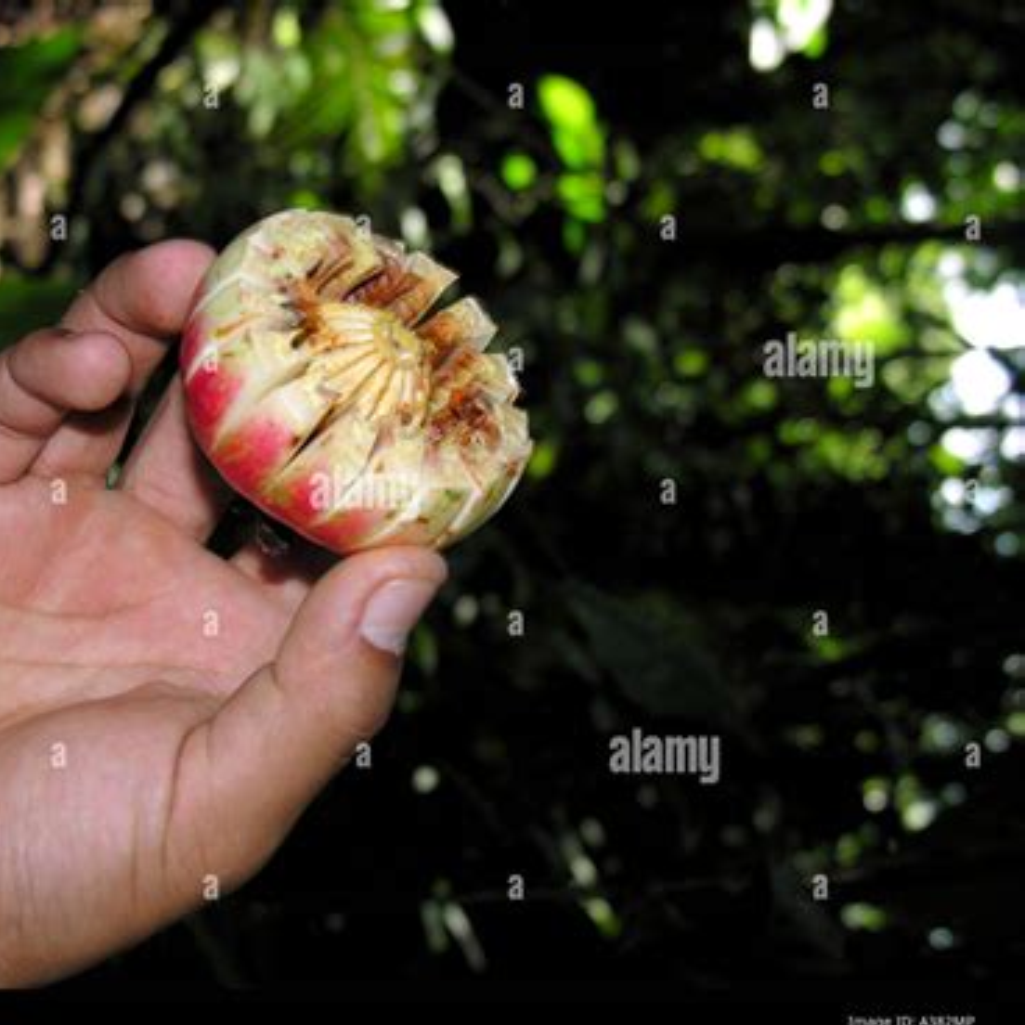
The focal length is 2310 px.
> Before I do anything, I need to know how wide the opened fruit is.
The opened fruit: about 0.062 metres.
